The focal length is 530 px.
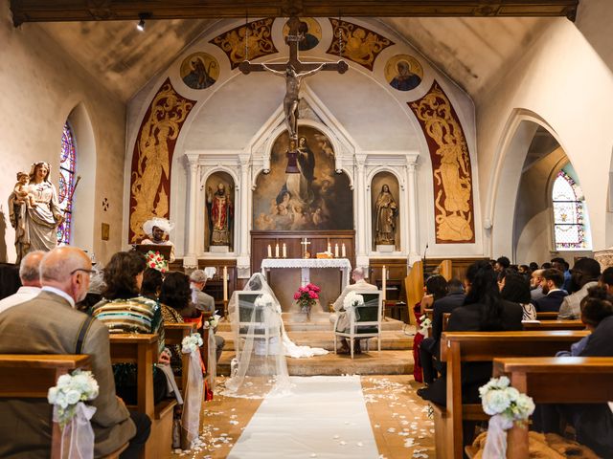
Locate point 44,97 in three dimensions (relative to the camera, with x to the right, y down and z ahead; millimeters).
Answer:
(-4405, -2231, 8867)

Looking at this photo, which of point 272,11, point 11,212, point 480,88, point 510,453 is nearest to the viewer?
point 510,453

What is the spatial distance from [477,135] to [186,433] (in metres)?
10.7

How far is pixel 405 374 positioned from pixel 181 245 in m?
6.90

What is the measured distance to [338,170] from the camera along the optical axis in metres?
12.7

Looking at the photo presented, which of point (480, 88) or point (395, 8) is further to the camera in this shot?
point (480, 88)

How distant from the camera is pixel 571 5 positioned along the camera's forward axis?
7.80 metres

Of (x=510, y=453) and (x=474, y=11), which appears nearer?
(x=510, y=453)

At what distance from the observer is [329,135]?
12.7 m

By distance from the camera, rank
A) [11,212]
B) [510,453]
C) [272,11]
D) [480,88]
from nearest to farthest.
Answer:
[510,453] → [11,212] → [272,11] → [480,88]

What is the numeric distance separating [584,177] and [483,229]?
4748mm

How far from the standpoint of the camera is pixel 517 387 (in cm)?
213

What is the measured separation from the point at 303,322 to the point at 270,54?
23.0 feet

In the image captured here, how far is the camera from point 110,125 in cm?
1163

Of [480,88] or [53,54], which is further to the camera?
[480,88]

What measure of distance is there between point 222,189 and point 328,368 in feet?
22.1

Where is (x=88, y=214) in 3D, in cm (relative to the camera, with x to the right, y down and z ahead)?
(-445, -30, 1076)

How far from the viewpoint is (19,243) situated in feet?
23.6

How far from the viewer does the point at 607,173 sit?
7090mm

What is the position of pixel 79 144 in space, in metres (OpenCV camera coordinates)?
(-4.63, -1.73, 10.74)

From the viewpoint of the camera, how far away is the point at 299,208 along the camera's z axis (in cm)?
1270

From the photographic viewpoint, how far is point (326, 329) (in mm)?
9422

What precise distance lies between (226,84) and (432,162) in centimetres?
537
